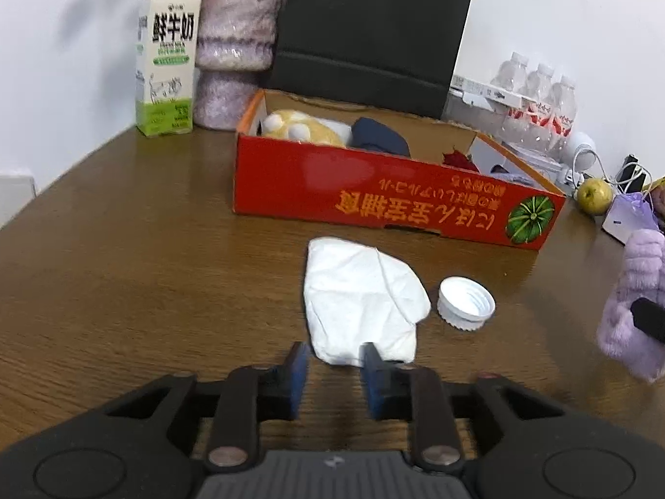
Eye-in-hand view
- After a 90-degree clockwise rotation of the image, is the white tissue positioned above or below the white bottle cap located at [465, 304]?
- Above
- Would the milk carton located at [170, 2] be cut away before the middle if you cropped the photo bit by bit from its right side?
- No
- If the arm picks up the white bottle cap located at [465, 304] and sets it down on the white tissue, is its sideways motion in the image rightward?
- No
